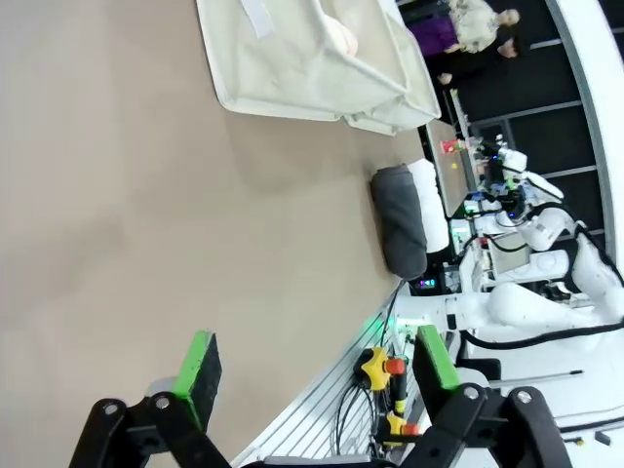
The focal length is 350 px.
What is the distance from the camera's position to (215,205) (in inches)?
12.46

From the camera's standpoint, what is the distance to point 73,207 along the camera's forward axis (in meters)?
0.200

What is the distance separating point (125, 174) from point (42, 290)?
0.353 feet

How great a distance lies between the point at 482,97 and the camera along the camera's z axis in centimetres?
363.5

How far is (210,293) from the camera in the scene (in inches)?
11.60

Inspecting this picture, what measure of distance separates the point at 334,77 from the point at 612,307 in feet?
3.025

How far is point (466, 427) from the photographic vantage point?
0.077m

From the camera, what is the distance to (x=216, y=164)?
1.064 feet

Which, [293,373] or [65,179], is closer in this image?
[65,179]

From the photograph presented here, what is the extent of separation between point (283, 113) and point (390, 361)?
23.88 inches

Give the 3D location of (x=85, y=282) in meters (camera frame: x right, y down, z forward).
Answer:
(-0.150, 0.029, 0.201)

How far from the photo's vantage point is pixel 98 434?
0.074 metres

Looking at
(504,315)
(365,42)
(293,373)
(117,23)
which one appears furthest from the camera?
(504,315)

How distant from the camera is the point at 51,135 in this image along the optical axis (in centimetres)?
18.8

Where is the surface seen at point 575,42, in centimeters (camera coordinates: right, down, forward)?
(302.0, -225.2, 275.5)

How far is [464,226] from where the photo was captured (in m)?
1.992

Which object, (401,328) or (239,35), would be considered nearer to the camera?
(239,35)

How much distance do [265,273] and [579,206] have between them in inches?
169.39

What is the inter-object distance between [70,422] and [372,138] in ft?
2.248

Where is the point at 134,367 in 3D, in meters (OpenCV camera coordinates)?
(-0.127, 0.091, 0.219)

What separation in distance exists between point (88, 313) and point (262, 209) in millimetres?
216

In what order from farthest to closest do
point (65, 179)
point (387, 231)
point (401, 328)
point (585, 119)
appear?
point (585, 119), point (401, 328), point (387, 231), point (65, 179)

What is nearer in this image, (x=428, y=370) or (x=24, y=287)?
(x=428, y=370)
